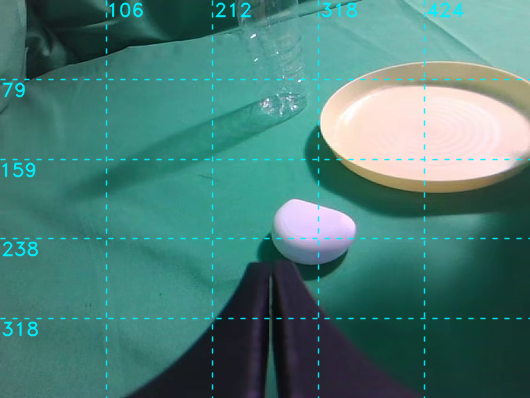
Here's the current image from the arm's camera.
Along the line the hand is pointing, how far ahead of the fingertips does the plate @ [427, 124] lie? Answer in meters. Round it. Only counting the approach direction, the plate @ [427, 124] is forward of the fingertip plane by 0.26 meters.
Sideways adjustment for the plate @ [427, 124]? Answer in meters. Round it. The sideways correction needed to align the end effector with the plate @ [427, 124] is 0.14 meters to the right.
